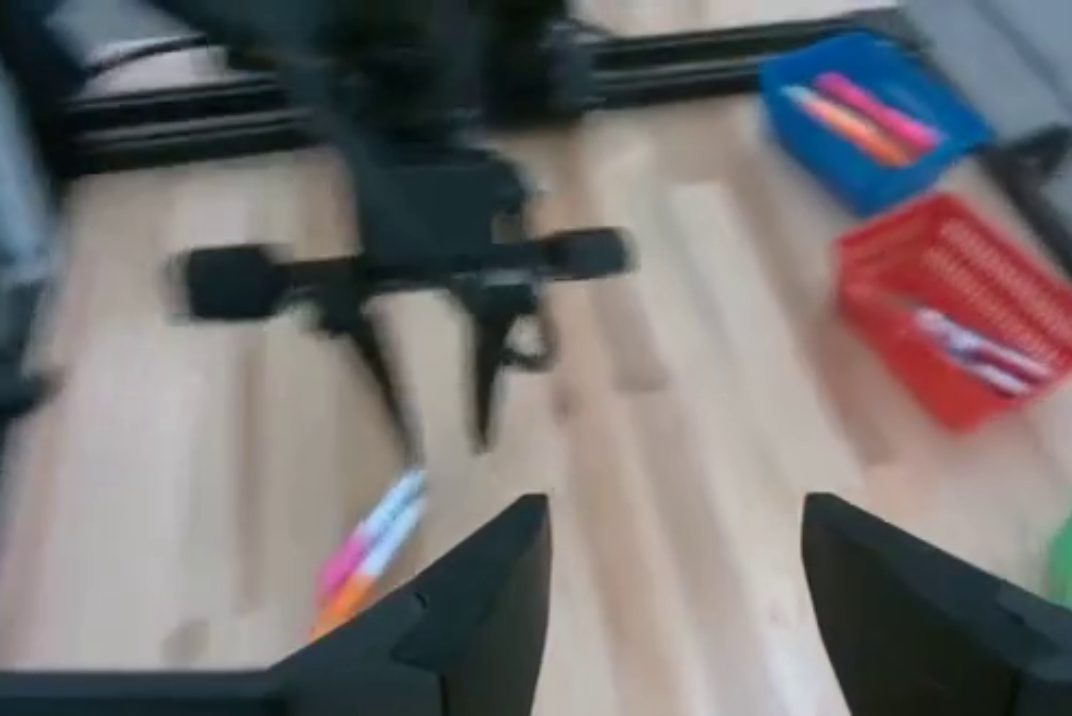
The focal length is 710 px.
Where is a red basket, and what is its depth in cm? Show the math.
Position in the image: (927, 260)
Endpoints: (896, 373), (1020, 249)
Size in the image = √((1020 - 896)² + (373 - 249)²) = 175 px
Physical size ≈ 11.9 cm
Distance = focal length × physical size / size in the image = 710 × 11.9 / 175 = 48.3 cm
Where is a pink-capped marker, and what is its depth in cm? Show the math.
Position in the image: (405, 490)
Endpoints: (318, 592), (423, 473)
Size in the image = √((423 - 318)² + (592 - 473)²) = 159 px
Physical size ≈ 8.6 cm
Distance = focal length × physical size / size in the image = 710 × 8.6 / 159 = 38.4 cm
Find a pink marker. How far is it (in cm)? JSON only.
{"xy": [836, 85], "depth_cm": 59.2}
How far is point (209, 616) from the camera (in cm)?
37.1
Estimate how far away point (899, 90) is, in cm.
57.9
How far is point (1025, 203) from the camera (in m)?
0.56
